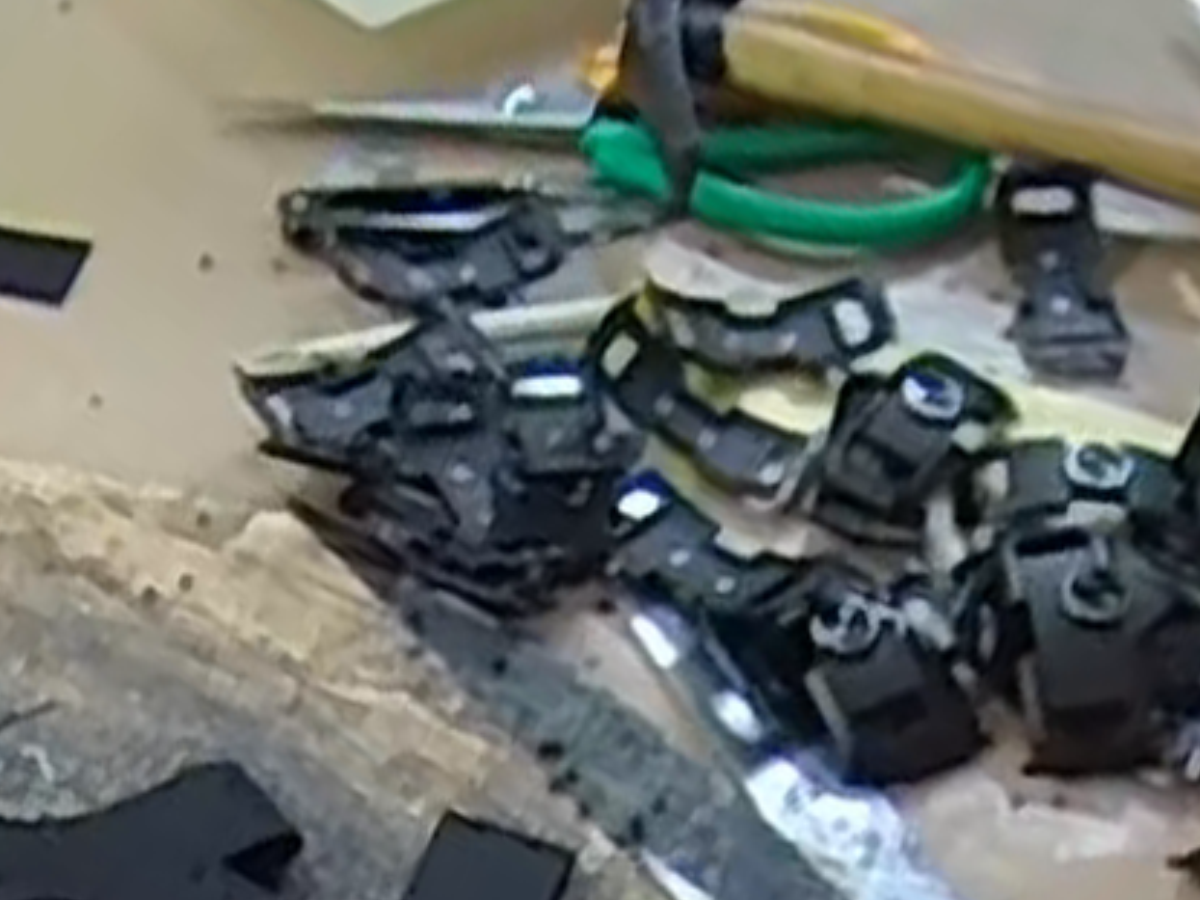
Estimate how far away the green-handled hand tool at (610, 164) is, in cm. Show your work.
Edges: (262, 124), (987, 189)
True size across the view ≈ 18.6 cm
Apparent size = √((987 - 262)² + (189 - 124)²) = 728 px
Focal length ≈ 2320 px
Depth = focal length × true size / apparent size = 2320 × 18.6 / 728 = 59.3 cm
